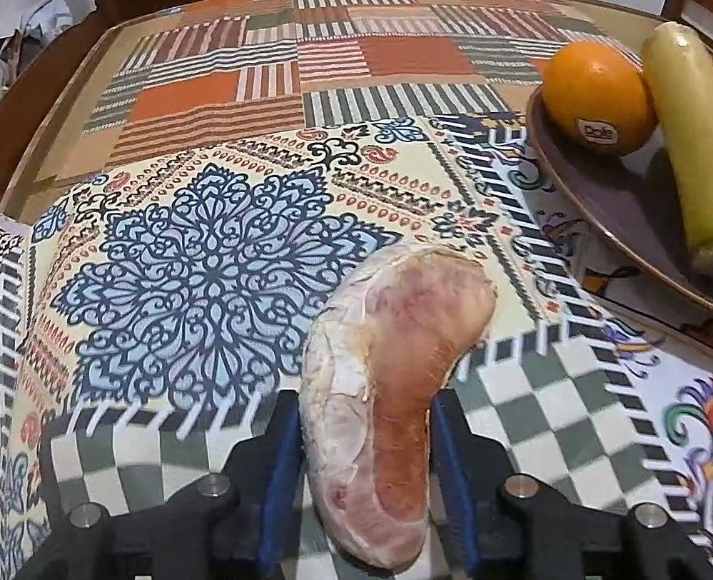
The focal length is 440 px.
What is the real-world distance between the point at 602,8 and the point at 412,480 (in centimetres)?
151.5

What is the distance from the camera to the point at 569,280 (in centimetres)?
15.9

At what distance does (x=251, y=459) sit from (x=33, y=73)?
844 mm

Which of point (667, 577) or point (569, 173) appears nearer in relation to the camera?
point (667, 577)

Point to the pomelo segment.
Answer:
[387,389]

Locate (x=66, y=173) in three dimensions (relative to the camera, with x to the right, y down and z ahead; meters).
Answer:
(-0.417, -0.167, 0.514)

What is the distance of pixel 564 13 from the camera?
0.91 meters

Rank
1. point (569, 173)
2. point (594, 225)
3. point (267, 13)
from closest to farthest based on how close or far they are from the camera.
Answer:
point (594, 225) < point (569, 173) < point (267, 13)

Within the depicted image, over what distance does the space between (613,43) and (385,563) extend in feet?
3.79

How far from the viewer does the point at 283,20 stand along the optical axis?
79.1cm

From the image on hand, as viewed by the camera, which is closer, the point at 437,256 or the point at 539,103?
the point at 437,256

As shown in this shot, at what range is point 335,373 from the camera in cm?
11.1

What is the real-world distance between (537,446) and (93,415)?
13.8cm

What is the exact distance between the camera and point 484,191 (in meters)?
0.19

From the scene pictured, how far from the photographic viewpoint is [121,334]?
14.5cm

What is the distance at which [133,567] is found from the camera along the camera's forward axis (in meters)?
0.06

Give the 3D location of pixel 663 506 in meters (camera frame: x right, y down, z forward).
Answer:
(0.097, 0.069, 0.102)

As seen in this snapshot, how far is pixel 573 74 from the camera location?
16.6 cm
